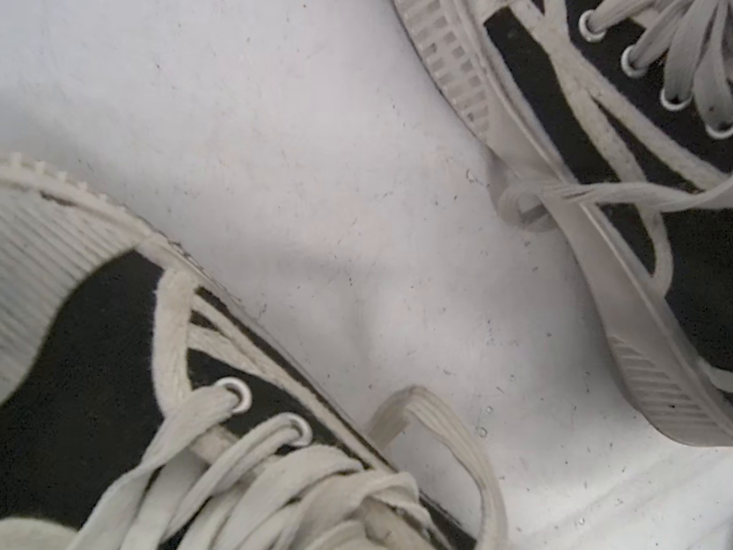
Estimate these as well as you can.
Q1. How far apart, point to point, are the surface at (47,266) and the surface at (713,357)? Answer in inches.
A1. About 7.1 inches.

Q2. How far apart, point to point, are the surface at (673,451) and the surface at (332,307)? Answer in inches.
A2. About 6.7 inches.

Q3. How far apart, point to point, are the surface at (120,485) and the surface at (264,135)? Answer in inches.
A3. About 4.2 inches.

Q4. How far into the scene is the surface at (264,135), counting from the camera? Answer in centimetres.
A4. That's 17.5 centimetres.

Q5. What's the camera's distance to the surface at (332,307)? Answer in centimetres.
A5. That's 18.4 centimetres.

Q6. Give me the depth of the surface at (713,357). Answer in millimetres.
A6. Roughly 181 millimetres.

